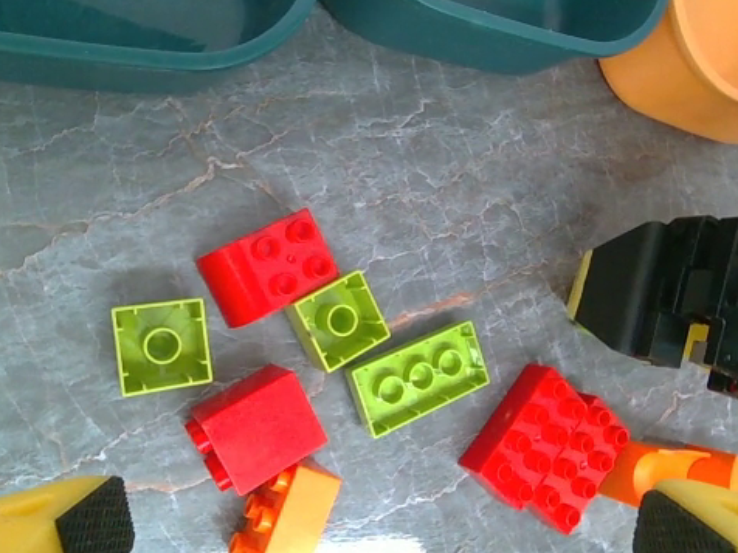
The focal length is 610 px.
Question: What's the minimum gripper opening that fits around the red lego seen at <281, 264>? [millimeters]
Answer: 31

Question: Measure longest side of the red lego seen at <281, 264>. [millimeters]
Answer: 49

